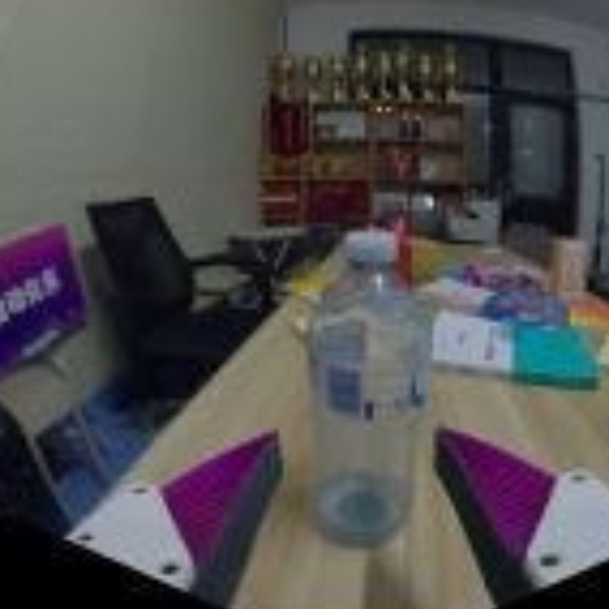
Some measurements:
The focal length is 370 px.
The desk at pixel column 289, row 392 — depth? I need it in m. Estimated at 0.47 metres.
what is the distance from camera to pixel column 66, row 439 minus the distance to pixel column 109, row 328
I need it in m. -0.40 metres.
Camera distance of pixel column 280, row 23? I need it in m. Looks like 2.99 metres.
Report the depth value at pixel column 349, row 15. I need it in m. It's roughly 2.89 metres from the lens.
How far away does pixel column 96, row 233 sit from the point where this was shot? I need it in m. It's roughly 1.22 metres from the lens.
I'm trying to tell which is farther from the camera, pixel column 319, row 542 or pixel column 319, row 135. Probably pixel column 319, row 135.
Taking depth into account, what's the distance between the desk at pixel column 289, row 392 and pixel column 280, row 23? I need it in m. It's about 3.88 metres.
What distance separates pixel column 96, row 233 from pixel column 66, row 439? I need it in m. Close to 0.89 metres.
